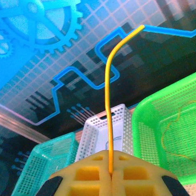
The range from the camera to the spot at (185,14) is 0.418 m.
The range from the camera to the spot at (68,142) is 0.722 m.
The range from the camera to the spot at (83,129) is 0.667 m.
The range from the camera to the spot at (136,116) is 0.487 m.
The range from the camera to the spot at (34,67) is 0.625 m.
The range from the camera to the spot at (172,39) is 0.469 m.
